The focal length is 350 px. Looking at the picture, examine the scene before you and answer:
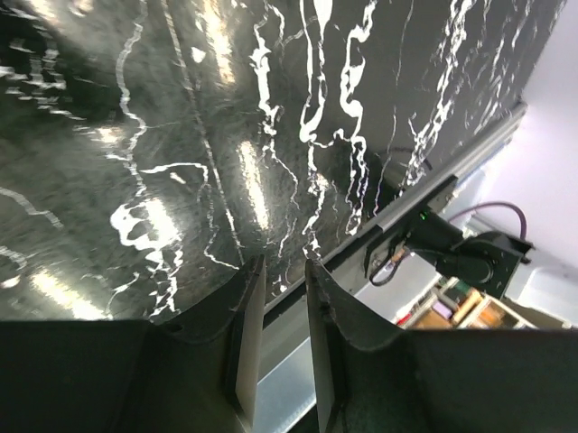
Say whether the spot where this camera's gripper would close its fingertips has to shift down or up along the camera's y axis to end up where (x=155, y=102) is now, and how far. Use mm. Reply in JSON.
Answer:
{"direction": "up", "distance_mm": 73}

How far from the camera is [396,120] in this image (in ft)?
1.053

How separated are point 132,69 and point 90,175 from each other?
0.051 m

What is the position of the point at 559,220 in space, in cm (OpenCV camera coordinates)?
(51.4, 0.1, 66.5)

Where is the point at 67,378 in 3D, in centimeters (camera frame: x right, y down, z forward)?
(-1.9, 1.4, 3.0)

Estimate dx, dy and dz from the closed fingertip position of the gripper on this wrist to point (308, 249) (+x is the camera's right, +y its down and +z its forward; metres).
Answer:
(0.020, 0.010, 0.203)

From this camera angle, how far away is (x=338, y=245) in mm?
395

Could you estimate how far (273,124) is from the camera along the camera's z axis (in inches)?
8.62

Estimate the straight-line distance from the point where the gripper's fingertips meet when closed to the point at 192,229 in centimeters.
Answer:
9.7

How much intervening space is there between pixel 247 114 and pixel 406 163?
0.815ft

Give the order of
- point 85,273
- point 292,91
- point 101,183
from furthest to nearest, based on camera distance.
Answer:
1. point 292,91
2. point 85,273
3. point 101,183

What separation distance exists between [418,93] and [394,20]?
0.096m

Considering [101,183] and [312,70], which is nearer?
[101,183]

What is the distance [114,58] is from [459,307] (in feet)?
11.362

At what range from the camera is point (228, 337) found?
0.070 meters

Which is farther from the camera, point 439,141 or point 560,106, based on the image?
point 560,106

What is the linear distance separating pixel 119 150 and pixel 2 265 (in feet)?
0.239

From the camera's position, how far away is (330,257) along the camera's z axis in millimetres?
417

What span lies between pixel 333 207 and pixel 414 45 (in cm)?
15.1

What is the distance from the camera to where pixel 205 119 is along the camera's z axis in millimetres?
184

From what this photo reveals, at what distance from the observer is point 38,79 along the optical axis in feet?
0.414

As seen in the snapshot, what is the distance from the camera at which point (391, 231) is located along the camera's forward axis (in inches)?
18.31

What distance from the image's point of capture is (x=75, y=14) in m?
0.123

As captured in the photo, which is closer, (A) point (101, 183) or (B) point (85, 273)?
(A) point (101, 183)

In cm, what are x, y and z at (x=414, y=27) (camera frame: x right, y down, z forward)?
(9.2, -14.3, 25.9)

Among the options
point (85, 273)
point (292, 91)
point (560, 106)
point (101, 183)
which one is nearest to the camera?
point (101, 183)

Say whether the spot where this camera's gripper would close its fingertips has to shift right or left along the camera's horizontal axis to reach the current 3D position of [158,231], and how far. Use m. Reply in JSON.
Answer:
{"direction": "left", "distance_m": 0.075}
